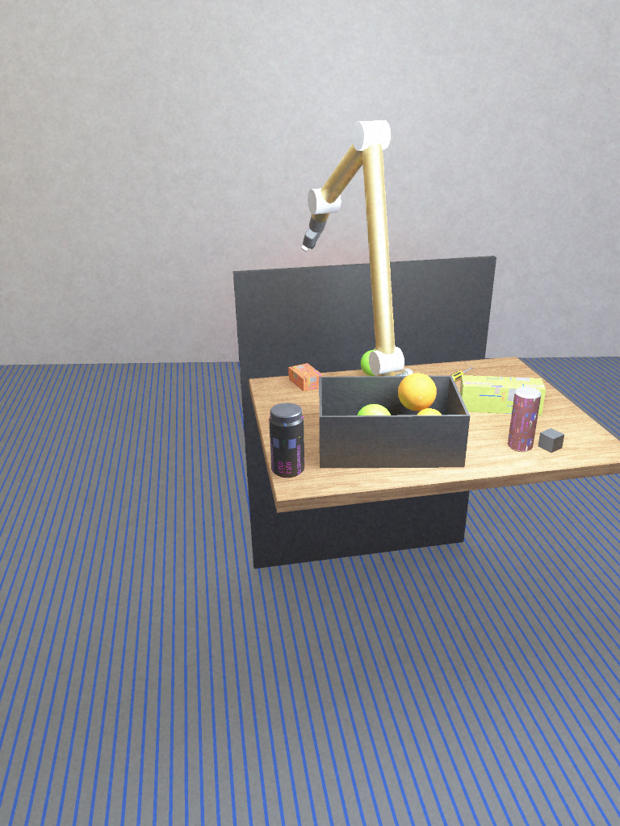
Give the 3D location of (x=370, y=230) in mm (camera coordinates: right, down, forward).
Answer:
(135, -405, 1437)

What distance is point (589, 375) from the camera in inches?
150.10

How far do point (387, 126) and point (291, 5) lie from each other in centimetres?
233.0

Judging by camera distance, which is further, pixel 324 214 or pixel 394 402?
pixel 324 214

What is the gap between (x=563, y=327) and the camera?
3.98 m

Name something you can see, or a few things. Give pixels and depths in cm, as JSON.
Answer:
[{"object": "block", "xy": [550, 440], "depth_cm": 137.9}]

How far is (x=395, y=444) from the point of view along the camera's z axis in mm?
1320

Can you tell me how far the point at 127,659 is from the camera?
1976 millimetres

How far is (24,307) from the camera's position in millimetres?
3924

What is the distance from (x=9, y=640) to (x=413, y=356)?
5.133 feet

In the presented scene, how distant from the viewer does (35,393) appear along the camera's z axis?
370.7 cm

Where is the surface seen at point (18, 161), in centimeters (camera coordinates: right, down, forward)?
(-159.2, -137.5, 354.9)

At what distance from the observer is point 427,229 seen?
3712mm

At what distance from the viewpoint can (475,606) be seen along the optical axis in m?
2.15

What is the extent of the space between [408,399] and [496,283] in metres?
2.73

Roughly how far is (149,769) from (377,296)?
4.319 ft

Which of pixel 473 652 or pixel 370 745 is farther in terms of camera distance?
pixel 473 652
